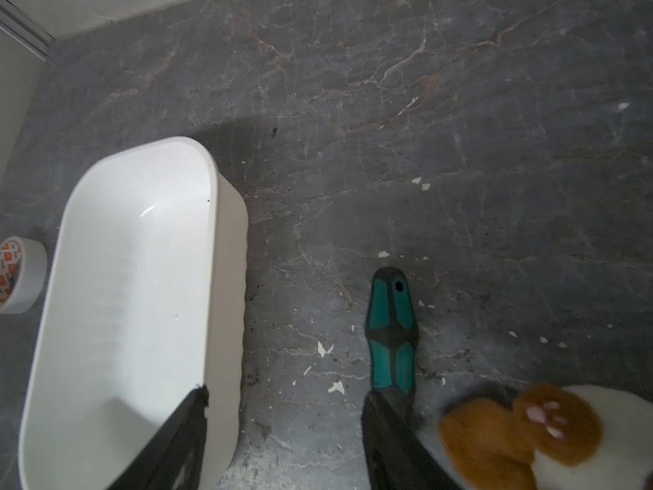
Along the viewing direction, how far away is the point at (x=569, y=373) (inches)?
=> Around 6.4 inches
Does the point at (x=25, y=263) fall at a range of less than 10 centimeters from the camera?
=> No
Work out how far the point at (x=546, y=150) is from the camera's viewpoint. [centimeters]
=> Around 18.8 centimeters
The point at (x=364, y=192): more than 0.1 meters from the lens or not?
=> Yes
